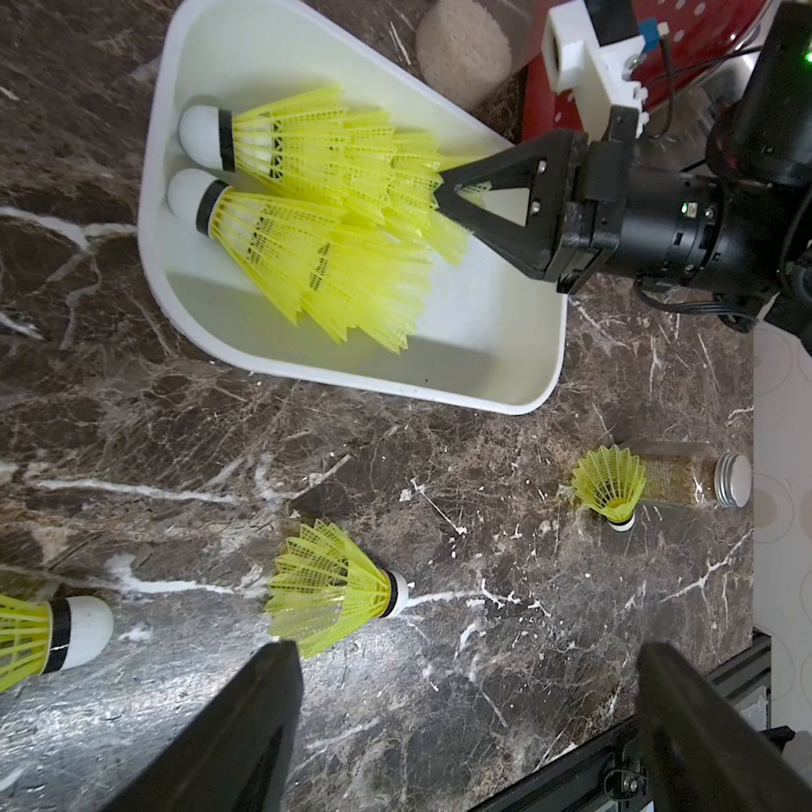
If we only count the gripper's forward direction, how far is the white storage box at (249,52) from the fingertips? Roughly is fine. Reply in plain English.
The fingertips would draw level with the white storage box at (249,52) after a forward move of 8 inches.
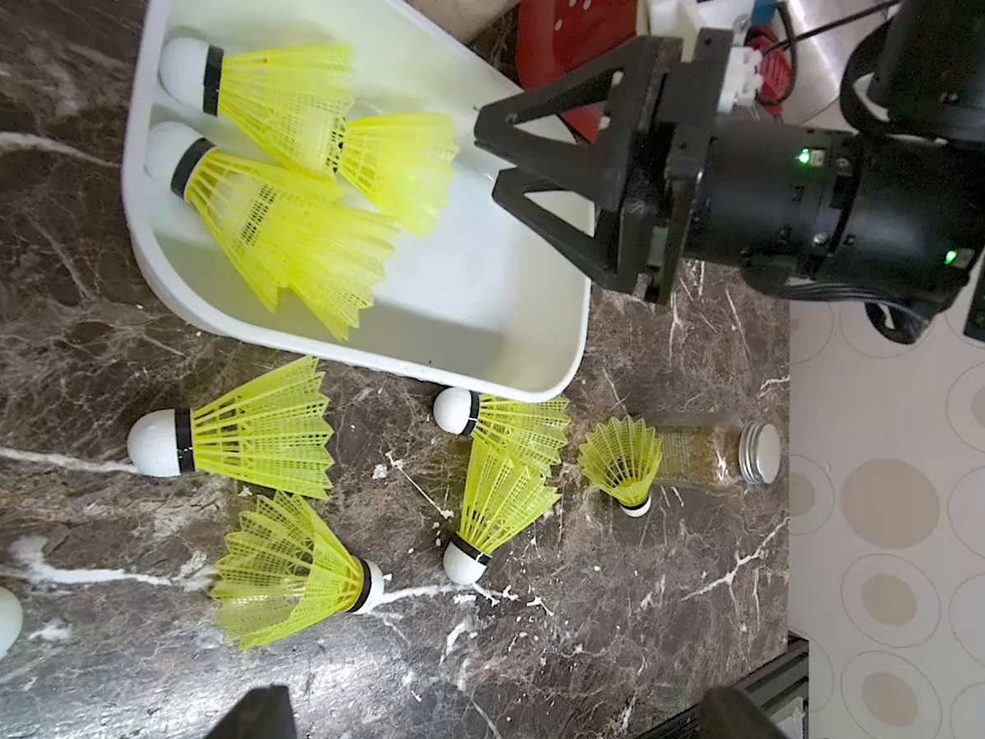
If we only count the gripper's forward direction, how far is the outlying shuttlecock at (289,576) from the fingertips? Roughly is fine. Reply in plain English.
The fingertips would draw level with the outlying shuttlecock at (289,576) after a forward move of 6 inches.
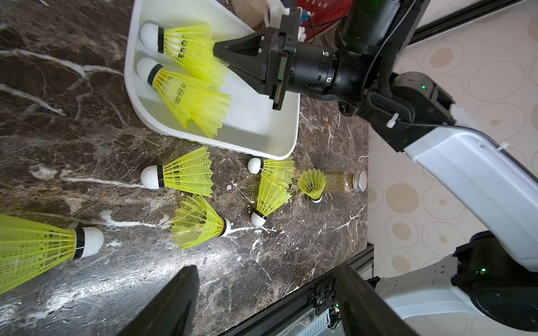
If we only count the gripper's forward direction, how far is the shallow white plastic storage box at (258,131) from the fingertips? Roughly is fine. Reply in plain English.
The fingertips would draw level with the shallow white plastic storage box at (258,131) after a forward move of 11 inches.
